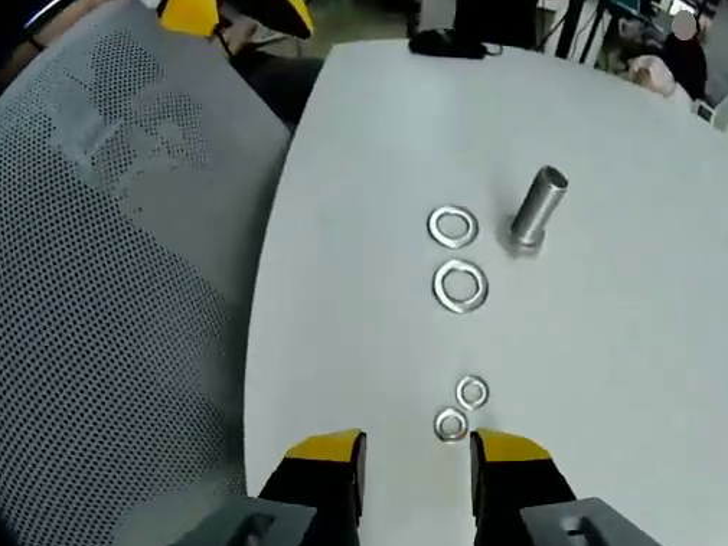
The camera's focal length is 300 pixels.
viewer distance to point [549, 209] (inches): 6
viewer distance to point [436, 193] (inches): 9
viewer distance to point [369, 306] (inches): 7
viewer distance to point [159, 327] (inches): 6
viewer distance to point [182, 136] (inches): 7
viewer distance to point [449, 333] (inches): 7
